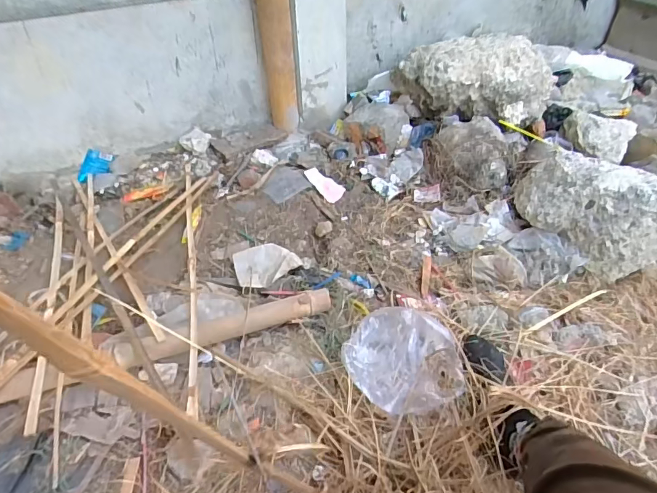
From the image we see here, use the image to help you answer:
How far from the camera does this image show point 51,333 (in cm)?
19.6

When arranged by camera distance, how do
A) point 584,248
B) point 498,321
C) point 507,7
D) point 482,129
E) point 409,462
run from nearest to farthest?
point 409,462
point 498,321
point 584,248
point 482,129
point 507,7

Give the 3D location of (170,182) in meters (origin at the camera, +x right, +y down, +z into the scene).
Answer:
(-0.443, -0.181, 1.268)

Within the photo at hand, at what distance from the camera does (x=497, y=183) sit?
3.738 ft

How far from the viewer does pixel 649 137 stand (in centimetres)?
111.8

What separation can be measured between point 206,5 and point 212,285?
0.75 meters

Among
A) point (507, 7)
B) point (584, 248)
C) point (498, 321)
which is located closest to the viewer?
point (498, 321)

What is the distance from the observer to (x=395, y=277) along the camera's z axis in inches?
39.71

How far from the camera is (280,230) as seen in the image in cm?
115.0

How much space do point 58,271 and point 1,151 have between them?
1.450ft

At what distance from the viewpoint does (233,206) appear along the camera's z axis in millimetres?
1201

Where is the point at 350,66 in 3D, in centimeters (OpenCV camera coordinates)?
(7.6, -59.9, 145.8)

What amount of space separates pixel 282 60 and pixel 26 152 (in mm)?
739

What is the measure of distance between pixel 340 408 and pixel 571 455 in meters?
0.35

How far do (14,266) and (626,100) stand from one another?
177.9 centimetres

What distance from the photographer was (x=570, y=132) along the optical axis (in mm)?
1221

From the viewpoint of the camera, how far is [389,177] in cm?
125.8

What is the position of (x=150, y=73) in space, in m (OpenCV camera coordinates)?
(-0.484, -0.472, 1.235)

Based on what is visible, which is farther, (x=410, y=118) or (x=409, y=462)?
(x=410, y=118)

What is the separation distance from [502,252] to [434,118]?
20.93 inches

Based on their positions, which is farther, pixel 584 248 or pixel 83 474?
pixel 584 248

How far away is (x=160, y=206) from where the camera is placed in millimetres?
1207

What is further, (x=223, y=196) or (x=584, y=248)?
(x=223, y=196)
